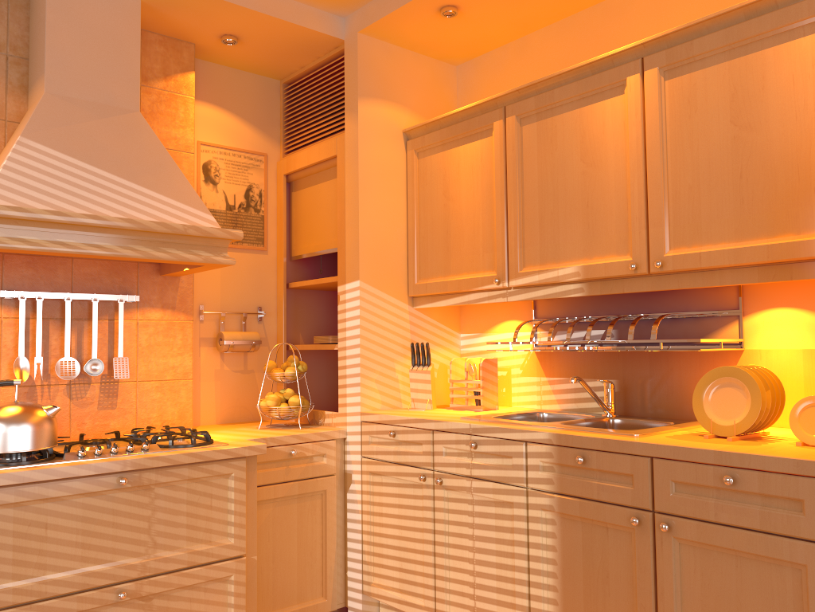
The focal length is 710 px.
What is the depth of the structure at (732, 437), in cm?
206.4
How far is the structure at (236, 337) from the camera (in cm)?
333.1
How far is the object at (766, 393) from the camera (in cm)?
209.1
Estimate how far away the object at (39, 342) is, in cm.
266.3
